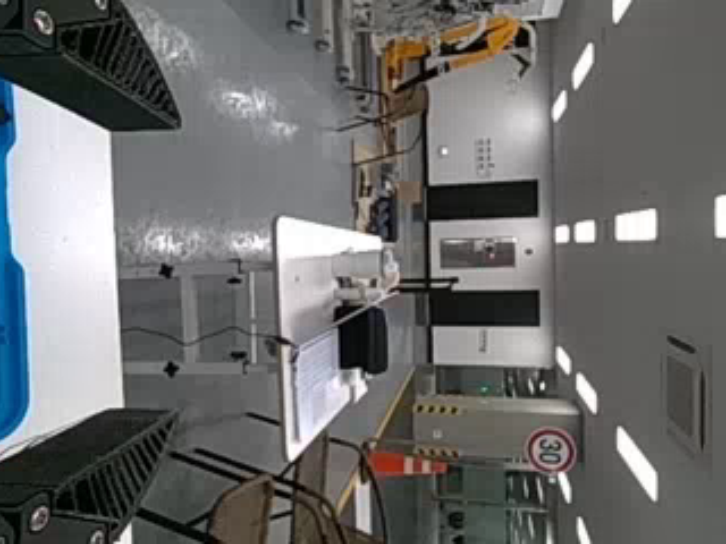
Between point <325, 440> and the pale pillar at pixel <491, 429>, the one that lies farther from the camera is the pale pillar at pixel <491, 429>.
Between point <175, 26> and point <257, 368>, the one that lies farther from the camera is point <175, 26>.
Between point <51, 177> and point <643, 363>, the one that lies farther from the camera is point <643, 363>.
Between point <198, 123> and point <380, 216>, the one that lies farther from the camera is point <380, 216>.
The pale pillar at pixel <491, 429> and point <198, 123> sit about 7.27 meters from each other.
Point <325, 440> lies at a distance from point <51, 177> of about 2.02 meters.
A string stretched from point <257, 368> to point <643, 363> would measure 4.72 meters.
